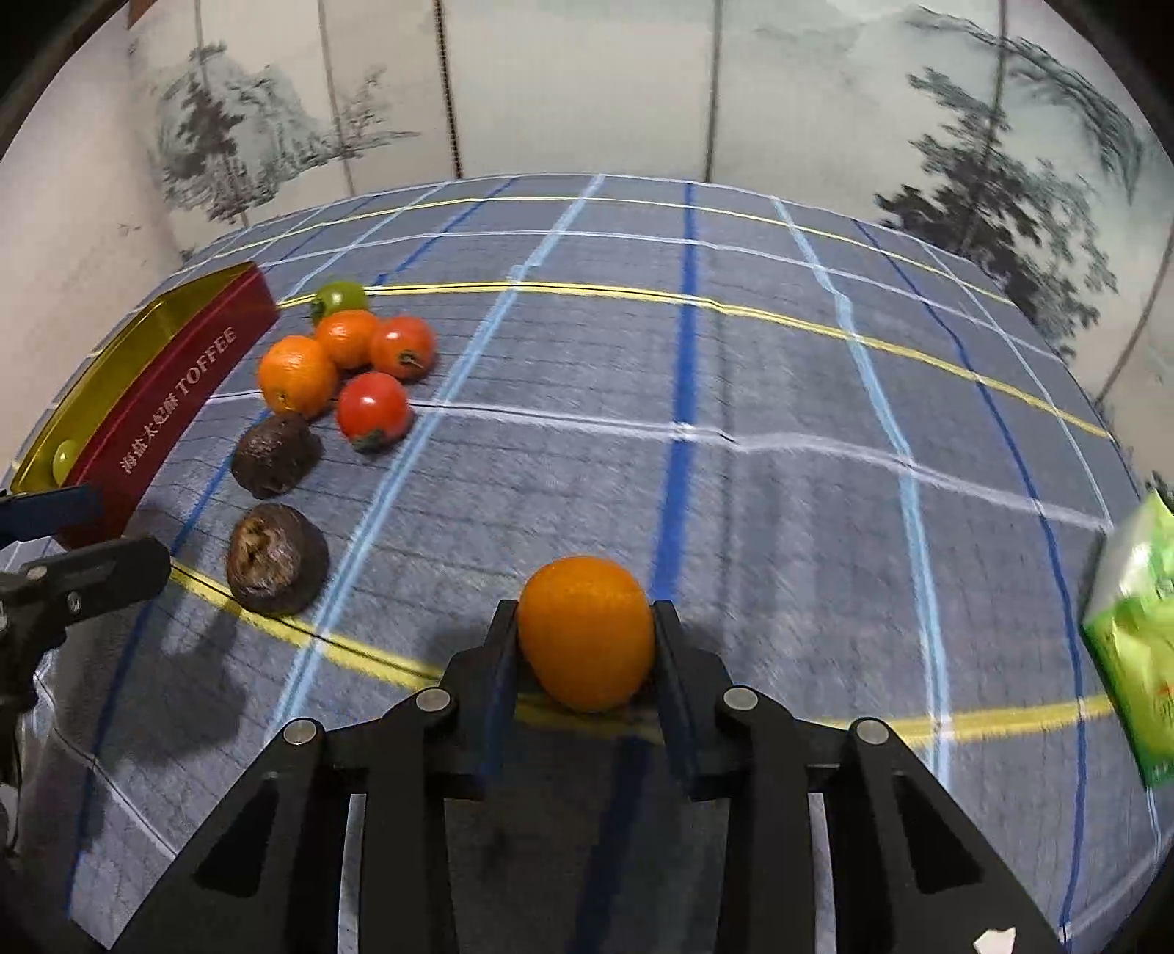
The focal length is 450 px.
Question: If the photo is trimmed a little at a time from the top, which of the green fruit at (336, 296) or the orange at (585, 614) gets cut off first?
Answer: the green fruit

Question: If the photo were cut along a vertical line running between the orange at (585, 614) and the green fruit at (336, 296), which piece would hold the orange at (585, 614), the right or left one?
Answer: right

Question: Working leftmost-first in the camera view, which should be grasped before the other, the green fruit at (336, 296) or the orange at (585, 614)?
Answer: the green fruit

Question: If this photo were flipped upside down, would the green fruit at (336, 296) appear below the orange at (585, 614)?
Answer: yes

